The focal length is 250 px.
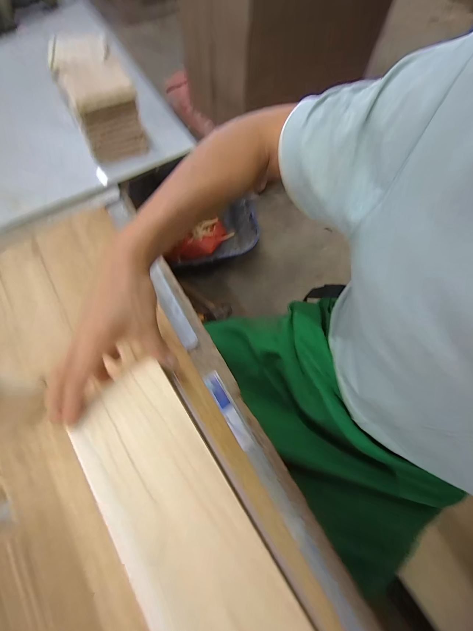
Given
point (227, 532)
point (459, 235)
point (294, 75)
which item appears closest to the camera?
point (459, 235)

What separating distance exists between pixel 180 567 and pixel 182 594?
0.015 meters

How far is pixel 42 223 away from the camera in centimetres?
41.9

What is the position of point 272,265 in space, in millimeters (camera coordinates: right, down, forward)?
(180, -246, 1241)

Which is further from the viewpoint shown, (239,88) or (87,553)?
(239,88)

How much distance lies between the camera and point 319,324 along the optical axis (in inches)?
16.00

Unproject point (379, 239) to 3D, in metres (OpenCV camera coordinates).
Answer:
(0.112, -0.059, 0.196)

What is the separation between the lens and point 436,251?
0.535 ft

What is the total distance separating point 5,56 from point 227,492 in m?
0.923

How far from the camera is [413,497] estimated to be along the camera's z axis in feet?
1.096

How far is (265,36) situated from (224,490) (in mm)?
1560

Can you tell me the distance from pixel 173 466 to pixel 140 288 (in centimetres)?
16.0

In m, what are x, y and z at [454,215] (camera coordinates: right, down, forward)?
(0.131, -0.060, 0.150)

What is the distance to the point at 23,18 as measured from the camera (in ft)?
1.989

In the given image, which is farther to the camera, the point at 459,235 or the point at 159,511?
the point at 159,511

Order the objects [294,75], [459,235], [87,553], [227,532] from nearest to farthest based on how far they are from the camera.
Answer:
[459,235] → [227,532] → [87,553] → [294,75]

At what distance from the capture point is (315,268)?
1.235 metres

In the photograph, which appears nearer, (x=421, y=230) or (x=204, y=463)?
(x=421, y=230)

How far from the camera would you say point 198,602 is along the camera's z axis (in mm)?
183

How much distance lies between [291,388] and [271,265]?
92.9cm

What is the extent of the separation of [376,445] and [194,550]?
0.259 m

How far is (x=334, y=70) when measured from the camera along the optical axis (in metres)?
1.192

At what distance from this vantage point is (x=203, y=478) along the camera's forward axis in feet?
0.703
